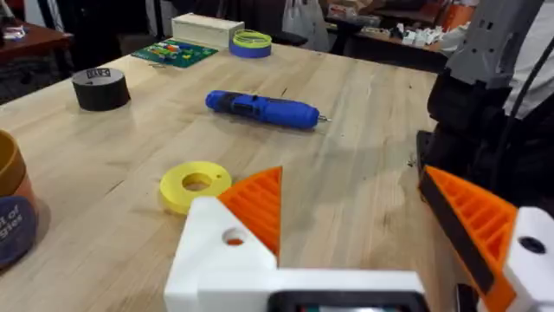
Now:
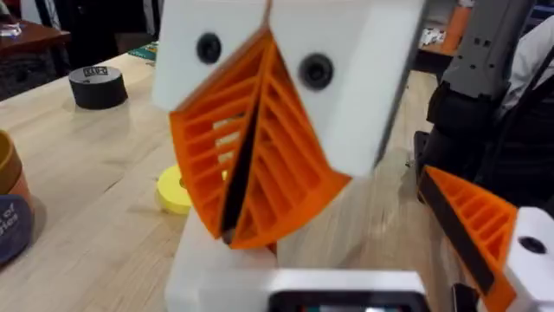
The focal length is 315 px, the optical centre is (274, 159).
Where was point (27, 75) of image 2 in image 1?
[30, 78]
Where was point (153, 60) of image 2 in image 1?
[156, 61]
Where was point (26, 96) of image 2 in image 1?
[30, 98]
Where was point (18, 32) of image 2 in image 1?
[22, 35]
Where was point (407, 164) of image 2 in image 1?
[409, 163]
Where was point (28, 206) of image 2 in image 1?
[32, 207]
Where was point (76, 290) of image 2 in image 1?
[80, 291]
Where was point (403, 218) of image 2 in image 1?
[406, 218]
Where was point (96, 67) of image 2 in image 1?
[99, 68]
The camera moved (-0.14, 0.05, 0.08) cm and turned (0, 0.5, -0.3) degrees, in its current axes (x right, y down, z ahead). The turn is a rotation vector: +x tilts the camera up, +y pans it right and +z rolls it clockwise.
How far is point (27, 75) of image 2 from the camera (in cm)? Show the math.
In image 1: (30, 78)
Lens distortion: small
With the camera's turn undone = (30, 78) rotated by (0, -0.5, 0.3) degrees = (26, 76)
Parallax in x = 26 − 27 = -1 px, too small to triangulate
Estimated depth ≈ 257.1 cm
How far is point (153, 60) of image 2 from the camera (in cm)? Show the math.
In image 1: (156, 61)
Lens distortion: small
With the camera's turn undone = (156, 61) rotated by (0, -0.5, 0.3) degrees = (153, 60)
Parallax in x = 153 − 153 = 0 px, too small to triangulate
Estimated depth ≈ 77.4 cm
